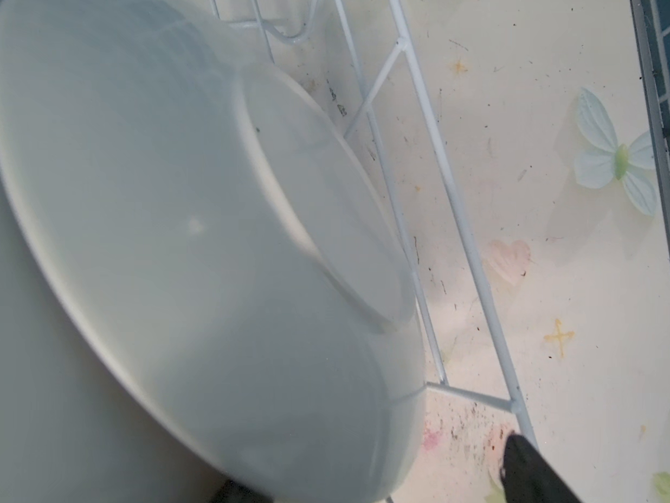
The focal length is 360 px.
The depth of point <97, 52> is 9.0 centimetres.
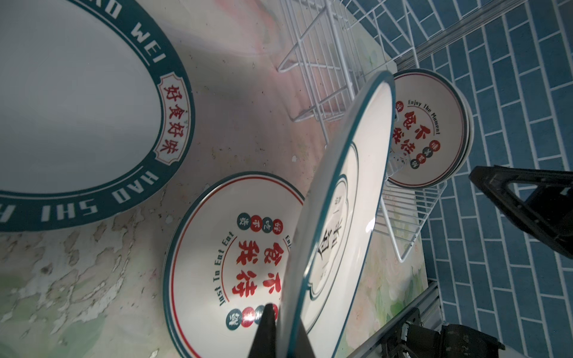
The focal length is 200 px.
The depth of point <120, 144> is 15.5 centimetres.
